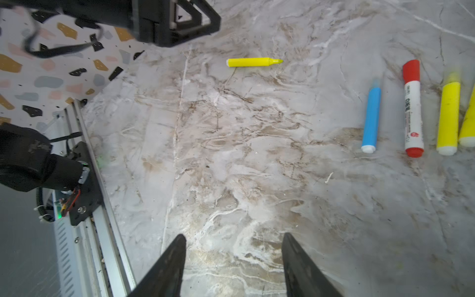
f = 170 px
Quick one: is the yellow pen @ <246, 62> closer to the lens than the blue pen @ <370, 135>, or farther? farther
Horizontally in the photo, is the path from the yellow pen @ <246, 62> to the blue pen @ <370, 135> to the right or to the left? right
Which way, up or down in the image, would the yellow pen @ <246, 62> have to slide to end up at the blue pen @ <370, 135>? down
